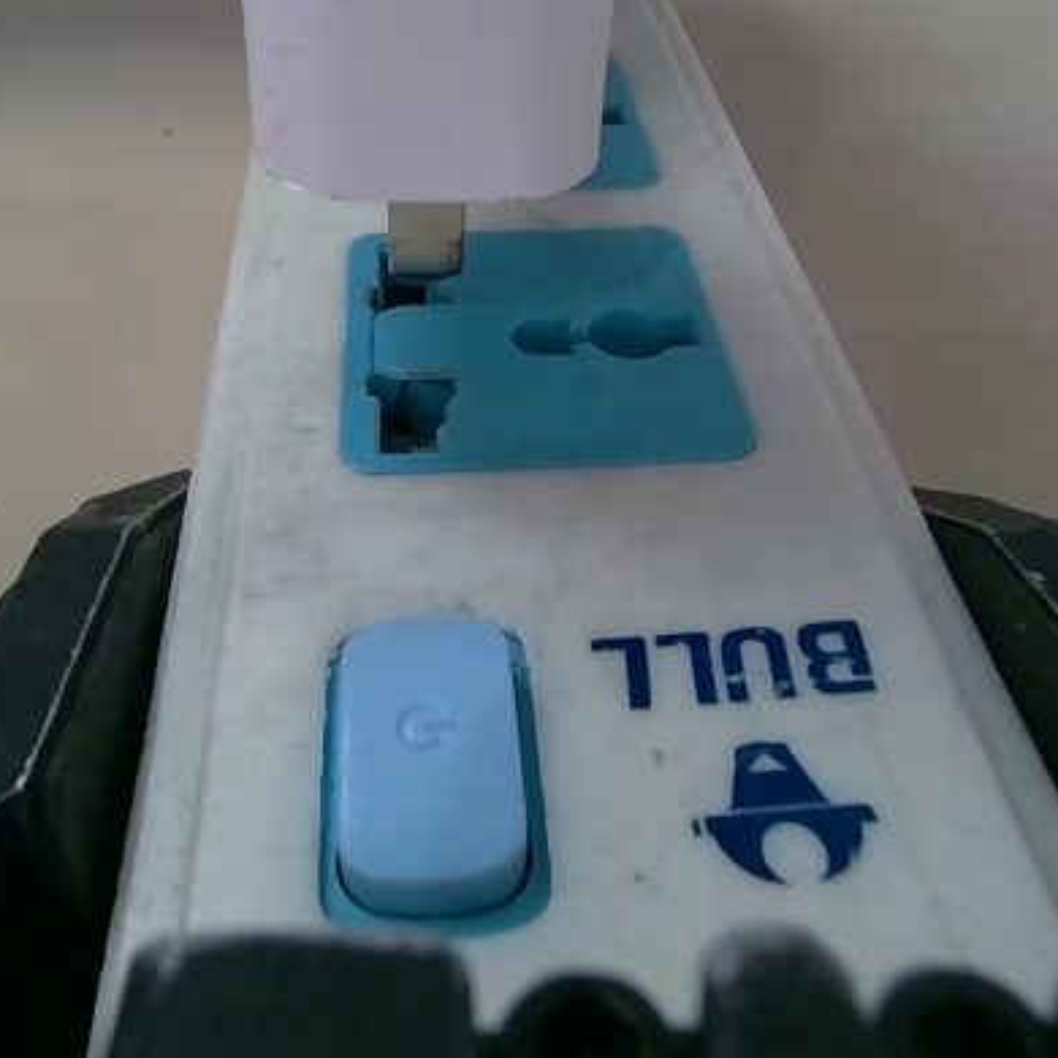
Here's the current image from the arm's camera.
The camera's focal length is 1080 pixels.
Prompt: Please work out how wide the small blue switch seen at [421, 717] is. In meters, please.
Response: 0.011 m

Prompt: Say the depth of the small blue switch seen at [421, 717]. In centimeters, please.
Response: 6.7 cm

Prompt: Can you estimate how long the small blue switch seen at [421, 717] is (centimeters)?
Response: 1.8 cm

